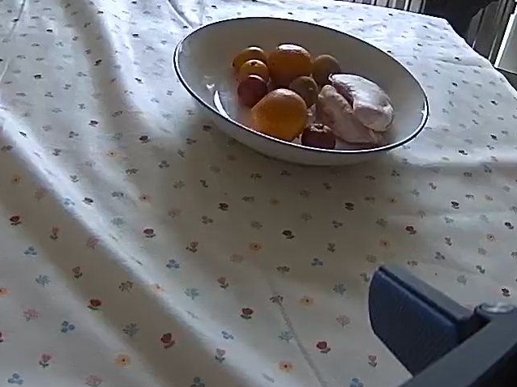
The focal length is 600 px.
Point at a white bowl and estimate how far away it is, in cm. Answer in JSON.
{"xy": [204, 57], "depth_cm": 51.0}
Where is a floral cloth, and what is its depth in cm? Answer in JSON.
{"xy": [164, 275], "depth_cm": 34.0}
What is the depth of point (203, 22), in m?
0.63
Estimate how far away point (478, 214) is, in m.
0.41
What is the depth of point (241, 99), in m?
0.49
